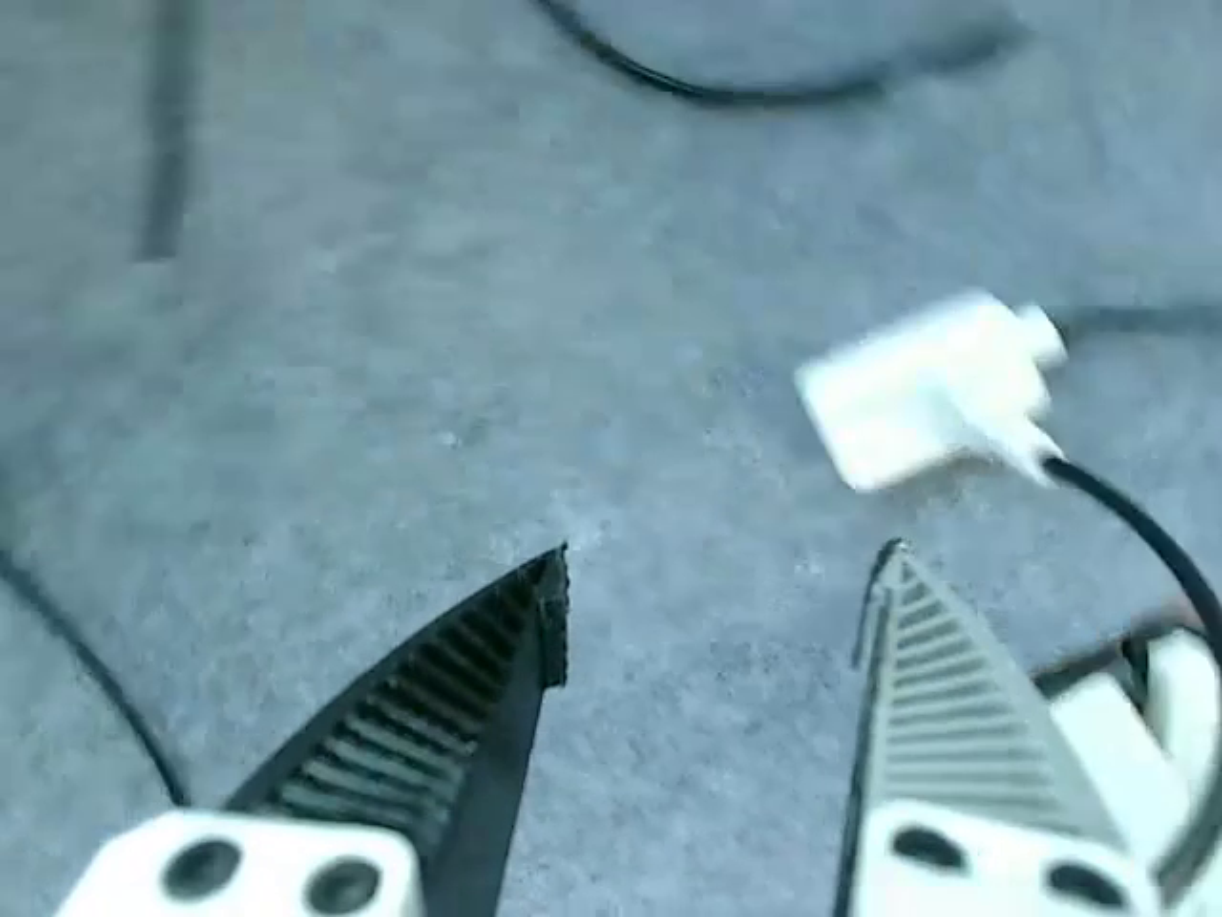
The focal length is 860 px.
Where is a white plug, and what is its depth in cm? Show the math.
Position in the image: (982, 390)
Opposite edges: (928, 308), (935, 464)
Apparent size = sqrt((935 - 928)^2 + (464 - 308)^2) = 156 px
Actual size: about 4.2 cm
Depth = focal length * actual size / apparent size = 860 * 4.2 / 156 = 23.2 cm
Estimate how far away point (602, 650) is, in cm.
26.0
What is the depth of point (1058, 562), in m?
0.233
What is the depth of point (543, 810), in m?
0.282
